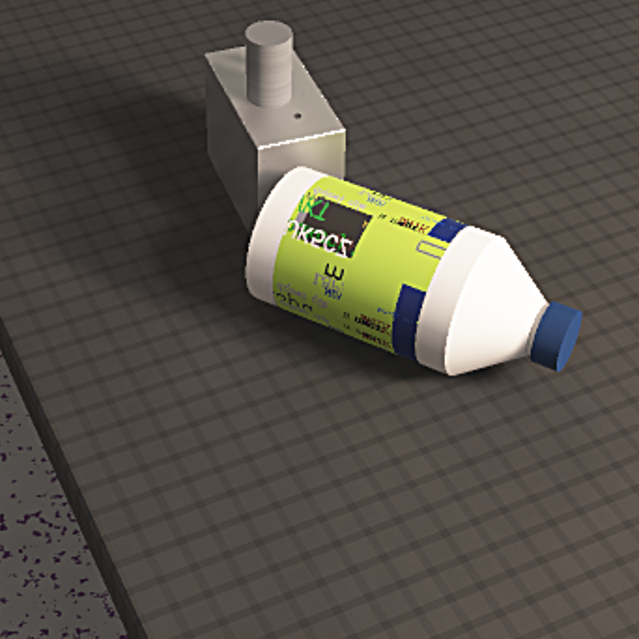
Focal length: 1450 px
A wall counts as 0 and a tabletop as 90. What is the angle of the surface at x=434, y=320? 23°
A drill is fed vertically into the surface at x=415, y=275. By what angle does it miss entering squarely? 40°
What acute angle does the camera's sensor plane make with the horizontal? 46°
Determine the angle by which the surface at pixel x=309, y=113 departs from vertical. 89°
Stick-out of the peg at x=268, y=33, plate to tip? 0.04m
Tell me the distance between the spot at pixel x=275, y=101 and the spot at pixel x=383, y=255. 0.12m
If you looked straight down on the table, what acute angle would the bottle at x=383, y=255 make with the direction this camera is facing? 62°
